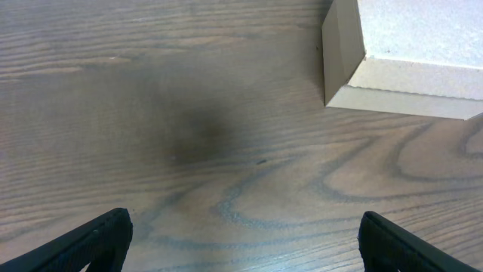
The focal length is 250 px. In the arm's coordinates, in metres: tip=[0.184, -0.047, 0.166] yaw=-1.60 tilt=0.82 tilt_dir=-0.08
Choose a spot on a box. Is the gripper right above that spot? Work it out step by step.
Box: at (403, 44)
Going straight down, the gripper lands at: (233, 227)
Gap right in the picture: about 0.149 m
Gap up in the picture: about 0.155 m
Picture right, in the arm's axes = (cos(yaw), sin(yaw)) = (cos(-1.60), sin(-1.60)) = (-0.029, -1.000)
Picture up, in the arm's axes = (-sin(yaw), cos(yaw)) = (1.000, -0.029)
Move = gap right * picture right + gap up * picture up = 0.149 * (-0.029, -1.000) + 0.155 * (1.000, -0.029) = (0.151, -0.153) m
Target = tip + move = (0.184, -0.047) + (0.151, -0.153) = (0.335, -0.200) m
Length of the move = sqrt(0.151^2 + (-0.153)^2) = 0.215 m
Lined up (within 0.02 m)? 0.215 >= 0.02, so no
